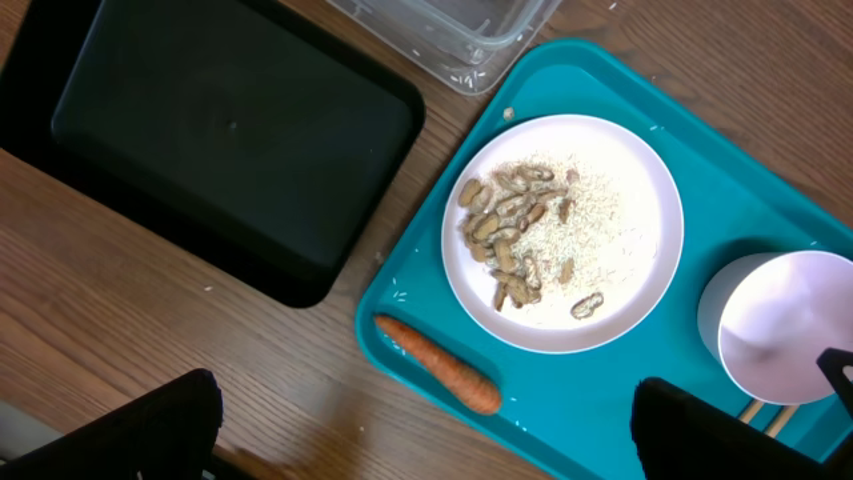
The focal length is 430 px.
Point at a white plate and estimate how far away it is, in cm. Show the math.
Position in the image: (573, 134)
Edges: (441, 234), (683, 234)
Apparent span = 683 - 441 = 242 px
Actual span ≈ 18.8 cm
Depth = focal length · actual span / apparent span = 430 · 18.8 / 242 = 33.4 cm
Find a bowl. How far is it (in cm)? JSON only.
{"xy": [775, 318], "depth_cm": 35.6}
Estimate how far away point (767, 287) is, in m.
0.349
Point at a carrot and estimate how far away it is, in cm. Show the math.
Position in the image: (463, 380)
Edges: (376, 316), (498, 408)
Apparent span = √((498 - 376)² + (408 - 316)²) = 153 px
Actual span ≈ 12.6 cm
Depth = focal length · actual span / apparent span = 430 · 12.6 / 153 = 35.4 cm
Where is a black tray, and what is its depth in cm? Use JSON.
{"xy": [123, 115], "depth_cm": 33.7}
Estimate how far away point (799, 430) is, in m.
0.383
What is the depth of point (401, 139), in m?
0.339
